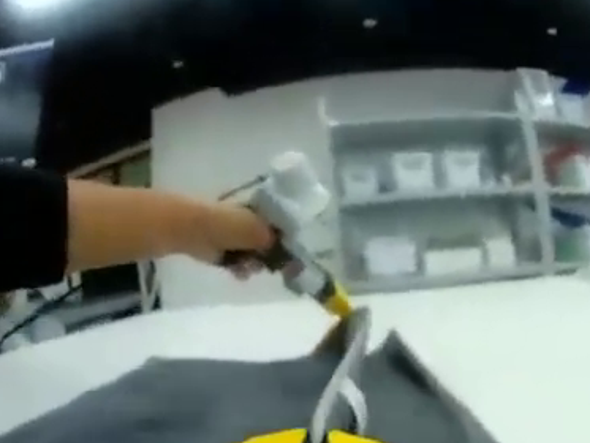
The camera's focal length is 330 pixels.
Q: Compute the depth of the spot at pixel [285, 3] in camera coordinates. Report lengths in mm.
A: approx. 2226 mm
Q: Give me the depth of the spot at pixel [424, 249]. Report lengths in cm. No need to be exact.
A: approx. 264 cm
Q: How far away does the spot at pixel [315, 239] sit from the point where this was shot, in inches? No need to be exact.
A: approx. 111 in
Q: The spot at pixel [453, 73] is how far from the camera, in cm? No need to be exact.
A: approx. 278 cm
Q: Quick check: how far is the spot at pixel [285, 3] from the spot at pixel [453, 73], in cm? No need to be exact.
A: approx. 168 cm
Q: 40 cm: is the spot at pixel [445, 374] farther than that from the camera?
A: no
